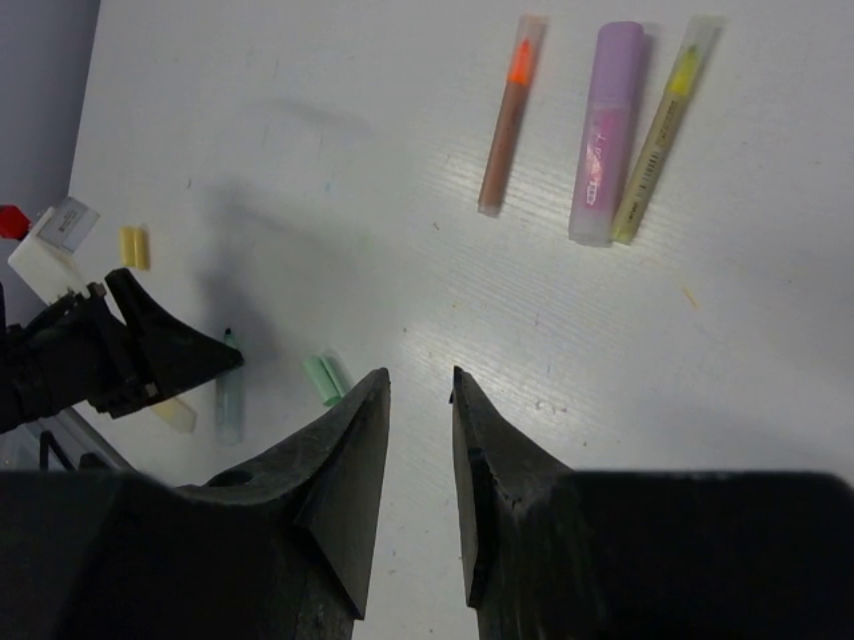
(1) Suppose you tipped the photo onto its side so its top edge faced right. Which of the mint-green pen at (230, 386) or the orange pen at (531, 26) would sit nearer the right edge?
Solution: the orange pen
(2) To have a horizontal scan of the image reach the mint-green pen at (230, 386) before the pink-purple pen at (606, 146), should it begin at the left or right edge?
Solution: left
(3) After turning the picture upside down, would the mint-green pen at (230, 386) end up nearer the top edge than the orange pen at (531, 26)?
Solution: yes
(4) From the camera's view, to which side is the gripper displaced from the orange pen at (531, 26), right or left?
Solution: left
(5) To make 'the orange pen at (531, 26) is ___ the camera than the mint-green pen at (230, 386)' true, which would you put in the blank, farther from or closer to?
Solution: closer to
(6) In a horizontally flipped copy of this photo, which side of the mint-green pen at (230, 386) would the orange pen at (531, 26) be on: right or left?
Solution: left
